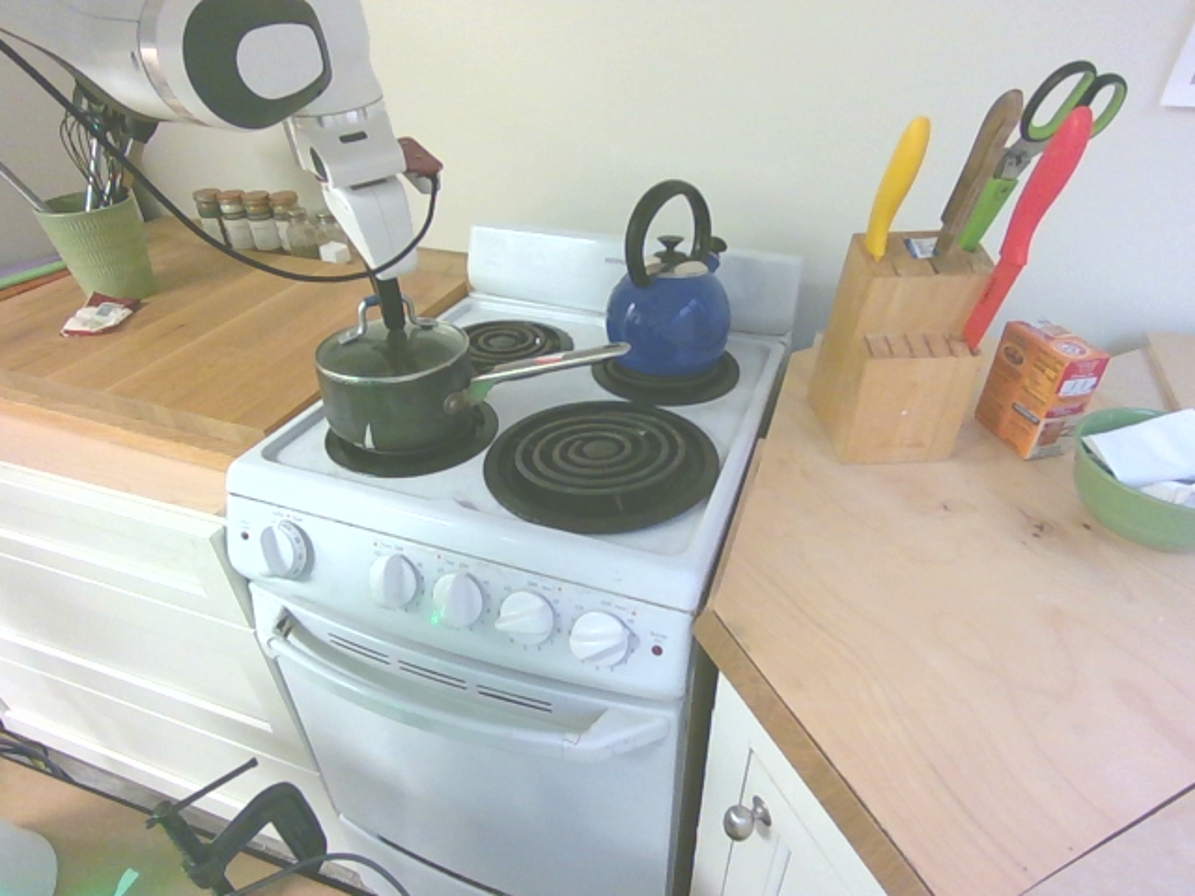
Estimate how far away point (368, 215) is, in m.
0.579
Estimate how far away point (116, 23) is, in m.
0.491
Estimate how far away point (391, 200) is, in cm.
58.3
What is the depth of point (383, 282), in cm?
69.7
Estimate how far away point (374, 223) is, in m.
0.583
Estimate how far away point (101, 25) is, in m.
0.499
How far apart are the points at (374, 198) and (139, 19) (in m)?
0.181
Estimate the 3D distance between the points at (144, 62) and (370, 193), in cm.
16.3
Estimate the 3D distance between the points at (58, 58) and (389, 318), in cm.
31.2
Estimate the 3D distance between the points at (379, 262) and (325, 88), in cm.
13.4
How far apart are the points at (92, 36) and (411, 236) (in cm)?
24.6
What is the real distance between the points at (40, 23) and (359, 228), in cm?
23.2
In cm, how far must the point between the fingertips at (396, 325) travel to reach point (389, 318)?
1.9
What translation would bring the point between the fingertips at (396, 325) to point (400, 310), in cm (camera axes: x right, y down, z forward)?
0.9, -1.2, -1.8
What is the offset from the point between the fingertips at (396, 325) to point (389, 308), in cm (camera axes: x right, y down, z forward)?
0.0, -1.2, -2.6
